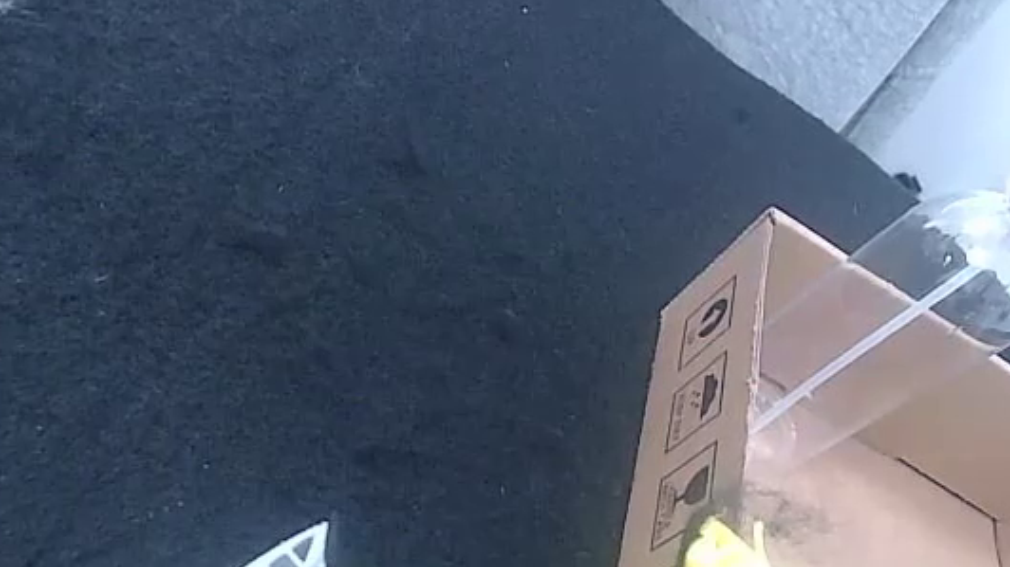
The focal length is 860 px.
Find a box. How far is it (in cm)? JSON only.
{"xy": [919, 535], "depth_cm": 29.6}
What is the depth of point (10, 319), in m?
0.199
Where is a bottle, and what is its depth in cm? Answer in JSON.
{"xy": [971, 262], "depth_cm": 20.5}
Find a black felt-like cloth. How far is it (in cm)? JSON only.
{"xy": [236, 256], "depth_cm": 23.4}
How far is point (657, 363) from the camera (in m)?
0.275
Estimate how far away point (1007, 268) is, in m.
0.201
